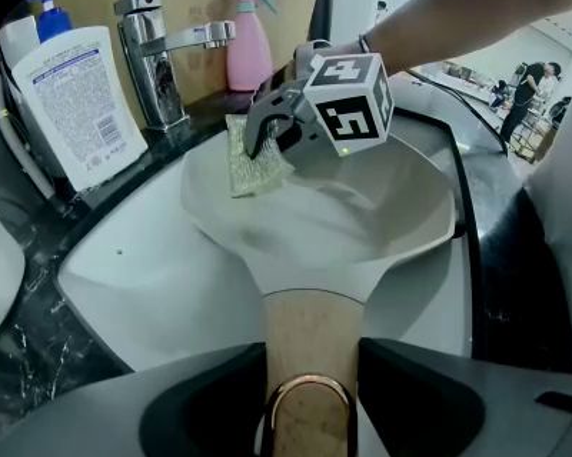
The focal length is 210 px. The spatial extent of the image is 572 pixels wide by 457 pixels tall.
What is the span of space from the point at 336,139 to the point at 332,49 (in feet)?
0.354

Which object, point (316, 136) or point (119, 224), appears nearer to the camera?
point (119, 224)

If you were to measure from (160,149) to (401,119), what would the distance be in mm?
363

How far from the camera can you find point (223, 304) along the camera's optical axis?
16.7cm

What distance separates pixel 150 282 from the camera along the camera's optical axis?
0.595 ft

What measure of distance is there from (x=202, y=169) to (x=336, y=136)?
0.513 feet

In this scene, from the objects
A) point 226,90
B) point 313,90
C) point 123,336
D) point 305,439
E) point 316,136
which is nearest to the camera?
point 305,439

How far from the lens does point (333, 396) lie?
0.218 feet

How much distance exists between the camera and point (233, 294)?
17.2 centimetres

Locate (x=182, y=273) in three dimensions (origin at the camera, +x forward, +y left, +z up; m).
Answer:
(0.186, 0.095, -0.040)

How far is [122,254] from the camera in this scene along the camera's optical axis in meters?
0.199

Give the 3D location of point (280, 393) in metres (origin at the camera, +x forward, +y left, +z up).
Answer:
(0.069, 0.003, -0.062)

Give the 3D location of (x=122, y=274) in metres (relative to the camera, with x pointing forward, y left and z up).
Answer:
(0.188, 0.164, -0.044)

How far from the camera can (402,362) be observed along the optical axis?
56mm

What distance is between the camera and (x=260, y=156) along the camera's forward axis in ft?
0.981

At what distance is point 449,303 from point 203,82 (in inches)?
18.37

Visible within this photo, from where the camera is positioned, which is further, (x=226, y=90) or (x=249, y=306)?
(x=226, y=90)

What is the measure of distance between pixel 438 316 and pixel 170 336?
202 mm

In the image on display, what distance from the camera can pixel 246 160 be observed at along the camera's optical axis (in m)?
0.301

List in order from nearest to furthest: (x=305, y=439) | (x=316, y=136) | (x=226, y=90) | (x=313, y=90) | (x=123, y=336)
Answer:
(x=305, y=439)
(x=123, y=336)
(x=313, y=90)
(x=316, y=136)
(x=226, y=90)

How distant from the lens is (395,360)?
0.192 ft

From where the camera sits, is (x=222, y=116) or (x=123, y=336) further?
(x=222, y=116)

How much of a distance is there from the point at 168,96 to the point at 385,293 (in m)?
0.330
